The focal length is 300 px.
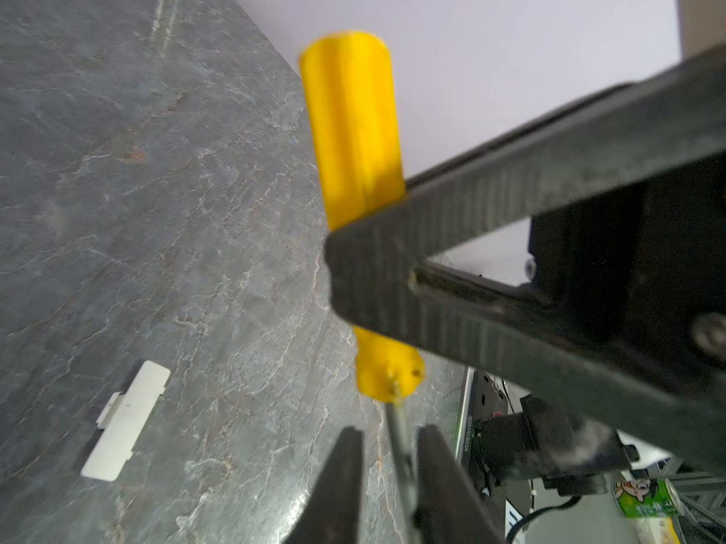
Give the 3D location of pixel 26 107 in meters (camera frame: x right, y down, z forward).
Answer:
(-0.231, -0.107, 0.228)

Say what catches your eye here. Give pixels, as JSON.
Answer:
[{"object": "screwdriver", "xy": [355, 127]}]

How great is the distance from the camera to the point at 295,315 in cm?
28.4

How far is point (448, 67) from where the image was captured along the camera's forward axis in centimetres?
42.2

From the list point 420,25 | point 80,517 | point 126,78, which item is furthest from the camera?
point 420,25

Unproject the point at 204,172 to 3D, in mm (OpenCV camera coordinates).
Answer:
(-145, -87, 295)

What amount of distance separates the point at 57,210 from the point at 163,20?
0.266 metres

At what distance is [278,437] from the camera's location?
0.229 m

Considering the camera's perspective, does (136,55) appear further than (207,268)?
Yes

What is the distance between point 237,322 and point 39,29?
0.268 m

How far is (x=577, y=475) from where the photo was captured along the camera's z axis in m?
0.269

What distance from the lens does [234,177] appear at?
1.033 ft

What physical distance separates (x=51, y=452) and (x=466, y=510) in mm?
206

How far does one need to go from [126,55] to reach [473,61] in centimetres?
39.6

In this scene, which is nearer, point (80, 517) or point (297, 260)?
point (80, 517)

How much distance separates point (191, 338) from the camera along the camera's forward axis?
8.84 inches

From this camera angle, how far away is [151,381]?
19.7cm

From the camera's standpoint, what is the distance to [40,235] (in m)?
0.200
